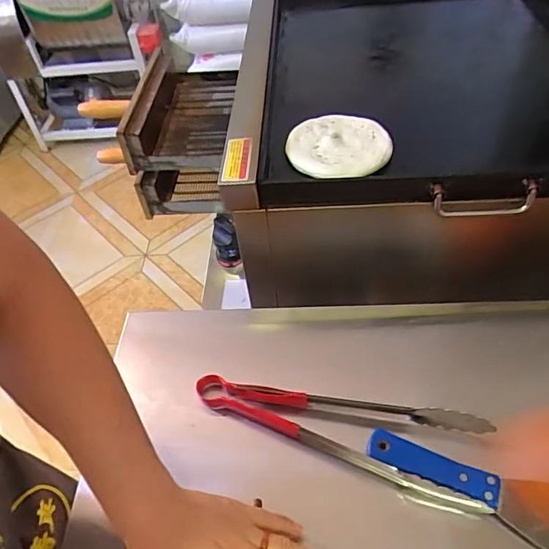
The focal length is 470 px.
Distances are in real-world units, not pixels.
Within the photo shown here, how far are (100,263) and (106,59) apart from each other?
827mm

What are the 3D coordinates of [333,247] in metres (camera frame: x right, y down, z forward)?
(0.072, -0.034, 0.579)

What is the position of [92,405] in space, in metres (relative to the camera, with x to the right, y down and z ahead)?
(-0.134, 0.096, 0.349)

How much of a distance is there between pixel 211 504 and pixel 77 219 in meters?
1.542

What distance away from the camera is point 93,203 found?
183.5 centimetres

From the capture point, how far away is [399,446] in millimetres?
442

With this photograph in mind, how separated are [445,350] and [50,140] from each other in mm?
2109

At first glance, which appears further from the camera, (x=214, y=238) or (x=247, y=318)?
(x=214, y=238)

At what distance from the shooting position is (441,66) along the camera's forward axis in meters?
0.848

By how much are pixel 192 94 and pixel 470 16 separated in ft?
2.037

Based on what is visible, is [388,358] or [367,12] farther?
[367,12]

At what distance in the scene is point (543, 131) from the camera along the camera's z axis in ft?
3.701

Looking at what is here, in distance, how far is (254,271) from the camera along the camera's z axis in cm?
61.7

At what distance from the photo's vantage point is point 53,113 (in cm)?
207.5

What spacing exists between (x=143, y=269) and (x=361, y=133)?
46.63 inches

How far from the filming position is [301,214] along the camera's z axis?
553 mm

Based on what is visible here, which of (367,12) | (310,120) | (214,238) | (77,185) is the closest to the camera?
(310,120)

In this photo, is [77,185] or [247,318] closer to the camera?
[247,318]

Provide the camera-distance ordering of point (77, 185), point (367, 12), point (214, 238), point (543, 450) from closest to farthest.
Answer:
point (543, 450)
point (214, 238)
point (367, 12)
point (77, 185)

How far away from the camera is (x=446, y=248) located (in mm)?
560

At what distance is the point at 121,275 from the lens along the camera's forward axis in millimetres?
1602

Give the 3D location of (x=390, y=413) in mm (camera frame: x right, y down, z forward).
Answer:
(116, 140, 476)

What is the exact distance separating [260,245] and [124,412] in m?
0.282
